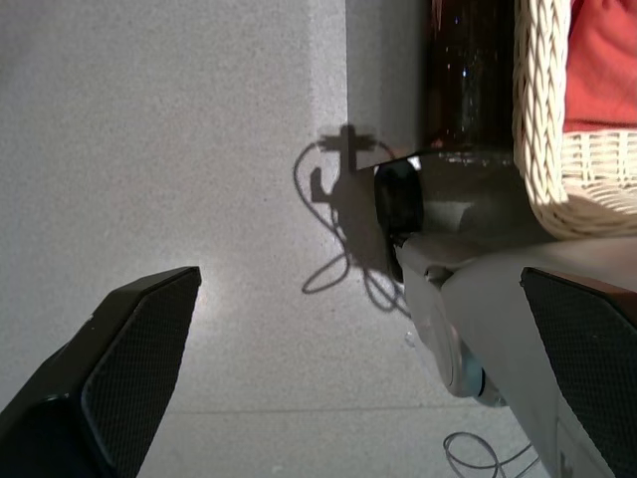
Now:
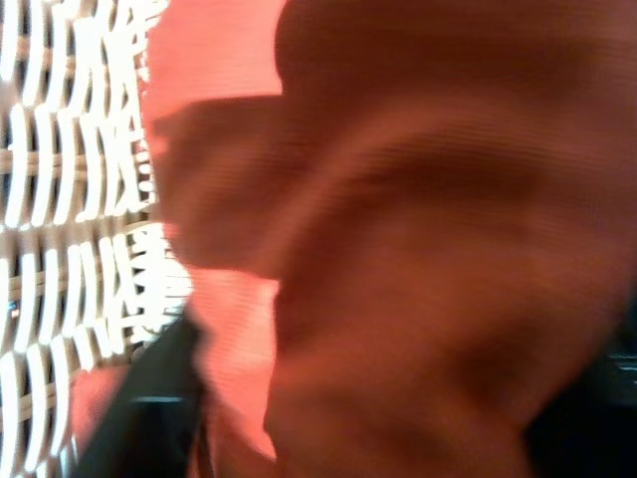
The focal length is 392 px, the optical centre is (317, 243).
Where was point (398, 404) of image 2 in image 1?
out of view
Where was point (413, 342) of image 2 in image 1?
out of view
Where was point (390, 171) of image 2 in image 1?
out of view
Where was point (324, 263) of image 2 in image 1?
out of view
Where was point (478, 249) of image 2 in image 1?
out of view
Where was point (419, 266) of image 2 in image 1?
out of view
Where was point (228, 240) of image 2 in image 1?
out of view
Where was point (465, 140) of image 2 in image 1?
out of view
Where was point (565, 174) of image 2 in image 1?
out of view
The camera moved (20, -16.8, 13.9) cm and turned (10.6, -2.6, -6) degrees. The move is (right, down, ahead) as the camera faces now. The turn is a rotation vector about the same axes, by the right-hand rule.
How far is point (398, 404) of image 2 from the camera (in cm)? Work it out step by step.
Same point in image 1: out of view, so can't triangulate
Estimated depth ≈ 7.5 cm
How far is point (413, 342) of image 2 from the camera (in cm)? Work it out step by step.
Same point in image 1: out of view, so can't triangulate
Estimated depth ≈ 7.8 cm
